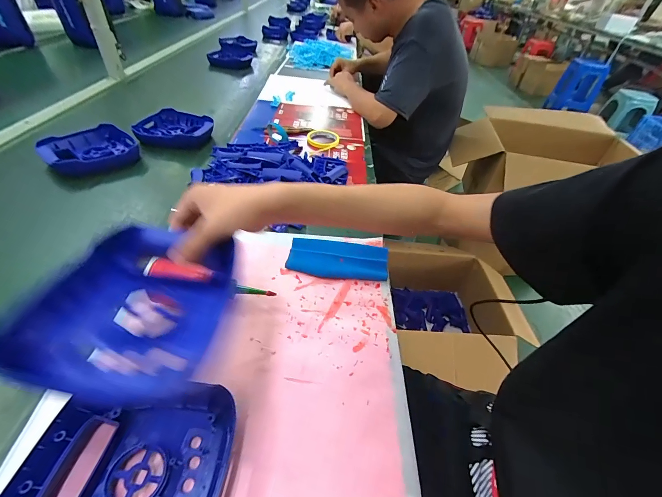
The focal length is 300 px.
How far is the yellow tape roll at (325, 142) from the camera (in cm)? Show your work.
Endpoints: (306, 140), (340, 140)
True size ≈ 9.7 cm
Size in pixels = 340 - 306 = 34 px
Depth = focal length * true size / size in pixels = 300 * 9.7 / 34 = 85.6 cm
